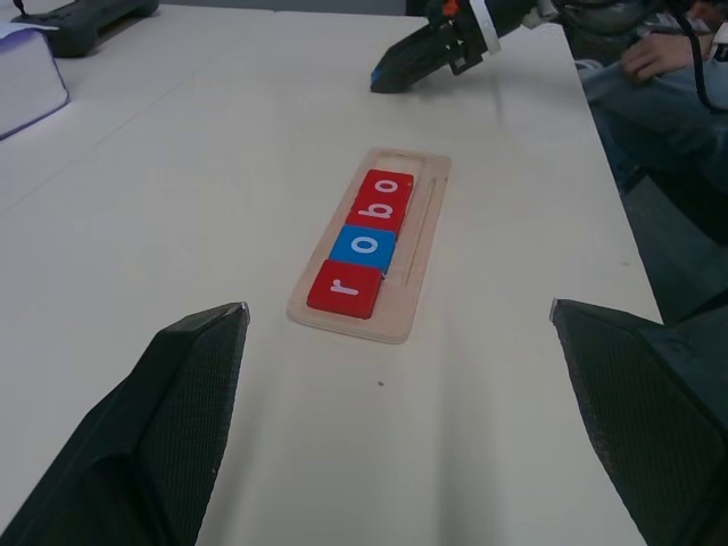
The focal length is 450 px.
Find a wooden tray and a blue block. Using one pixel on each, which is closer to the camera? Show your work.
Wooden tray: pixel (390, 323), depth ≈ 22.3 cm
Blue block: pixel (360, 245), depth ≈ 26.2 cm
Depths: 22.3 < 26.2
Answer: wooden tray
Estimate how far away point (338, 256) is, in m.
0.254
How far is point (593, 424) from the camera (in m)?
0.087
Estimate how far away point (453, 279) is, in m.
0.247
